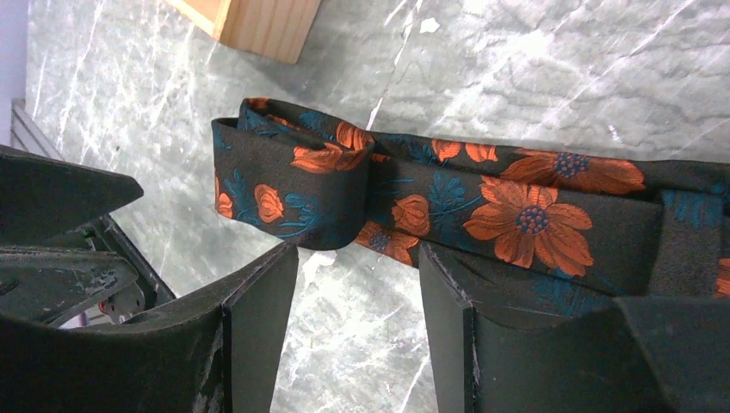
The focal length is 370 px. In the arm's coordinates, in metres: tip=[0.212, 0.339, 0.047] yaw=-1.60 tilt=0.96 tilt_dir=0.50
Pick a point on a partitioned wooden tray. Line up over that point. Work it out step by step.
Partitioned wooden tray: pixel (259, 26)
Spot straight below the gripper: (397, 240)
Error right in the picture ≈ -0.059 m
Error up in the picture ≈ 0.099 m
Picture right, in the arm's axes = (cos(yaw), sin(yaw)) = (cos(-1.60), sin(-1.60)) = (-0.029, -1.000)
Picture up, in the arm's axes = (-sin(yaw), cos(yaw)) = (1.000, -0.029)
Move = error right × picture right + error up × picture up = -0.059 × (-0.029, -1.000) + 0.099 × (1.000, -0.029) = (0.101, 0.056) m
New position = tip + move = (0.212, 0.339) + (0.101, 0.056) = (0.313, 0.395) m
Distance to move = √(0.101² + 0.056²) = 0.115 m
Lined up already (within 0.02 m)? 0.115 ≥ 0.02, so no
